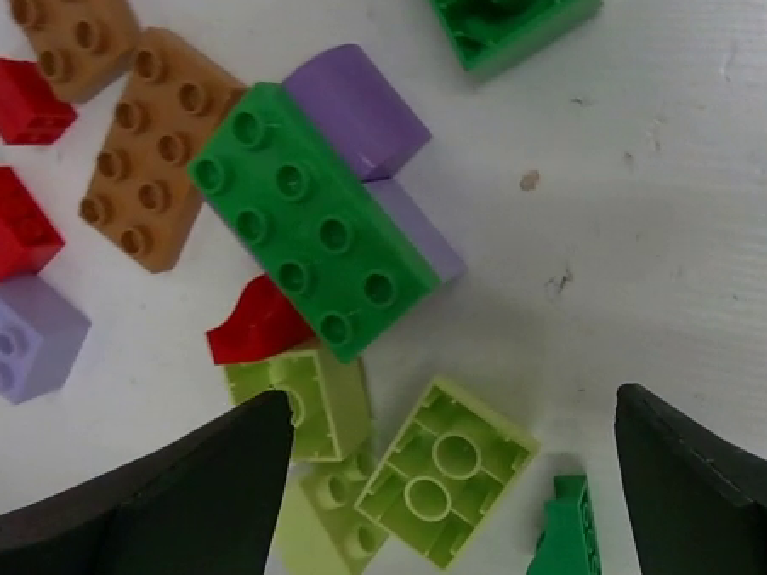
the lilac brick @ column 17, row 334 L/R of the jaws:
left
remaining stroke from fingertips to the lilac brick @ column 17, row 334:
4.9 cm
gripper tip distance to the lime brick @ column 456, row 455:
3.2 cm
